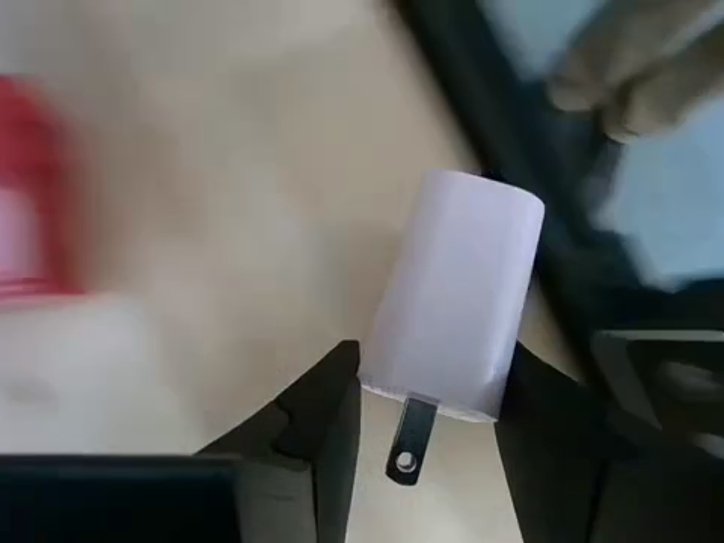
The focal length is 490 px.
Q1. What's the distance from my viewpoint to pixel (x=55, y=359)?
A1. Approx. 11.8 cm.

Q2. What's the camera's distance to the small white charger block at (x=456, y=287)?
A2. Approx. 8.7 cm.

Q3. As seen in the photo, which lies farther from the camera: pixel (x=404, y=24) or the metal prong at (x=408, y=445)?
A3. Pixel (x=404, y=24).

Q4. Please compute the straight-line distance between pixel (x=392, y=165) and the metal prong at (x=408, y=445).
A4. Approx. 7.8 cm.

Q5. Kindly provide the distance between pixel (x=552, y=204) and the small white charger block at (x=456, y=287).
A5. Approx. 6.4 cm.

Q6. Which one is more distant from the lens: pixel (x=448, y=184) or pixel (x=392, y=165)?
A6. Pixel (x=392, y=165).

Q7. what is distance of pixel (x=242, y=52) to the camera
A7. Approx. 13.2 cm.

